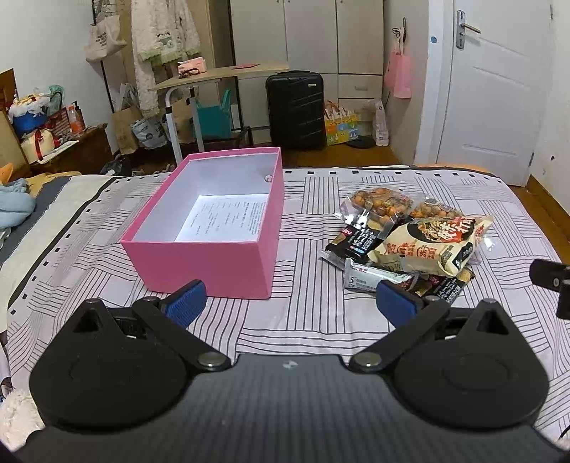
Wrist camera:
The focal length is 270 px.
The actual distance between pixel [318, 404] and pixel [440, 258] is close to 0.29 meters.
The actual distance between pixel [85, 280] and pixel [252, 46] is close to 1.67 meters.
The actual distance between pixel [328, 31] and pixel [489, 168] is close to 1.39 meters.
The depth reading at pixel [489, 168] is 1.32 meters.
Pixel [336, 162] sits 1.64 meters from the camera.
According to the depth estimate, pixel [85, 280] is 0.39 meters from the camera.
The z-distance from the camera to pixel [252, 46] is 1.47 meters.
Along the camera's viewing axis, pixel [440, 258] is 0.27 meters out.
